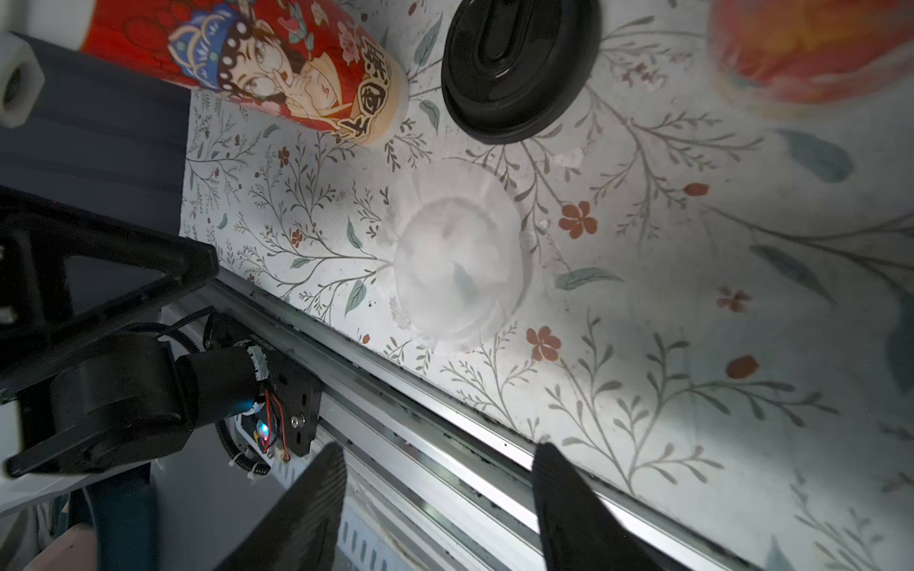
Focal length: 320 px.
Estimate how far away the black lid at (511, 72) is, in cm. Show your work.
Physical size ≈ 8.0 cm
Opposite edges: (442, 72), (589, 72)
Apparent size = 589 − 442 = 147 px
Depth = focal length × physical size ÷ apparent size = 320 × 8.0 ÷ 147 = 17.4 cm
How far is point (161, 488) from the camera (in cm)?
49.1
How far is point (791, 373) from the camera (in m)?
0.12
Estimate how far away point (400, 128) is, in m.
0.23
